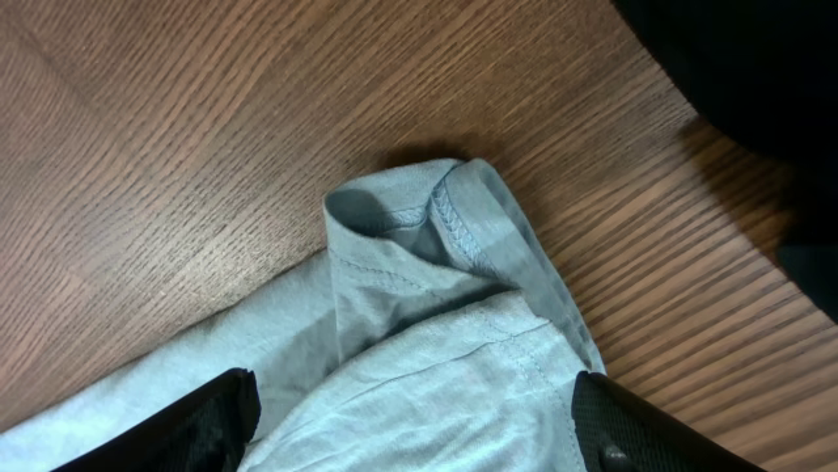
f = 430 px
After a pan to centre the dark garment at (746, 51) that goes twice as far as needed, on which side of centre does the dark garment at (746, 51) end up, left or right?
left

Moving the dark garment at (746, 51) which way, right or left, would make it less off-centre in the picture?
left

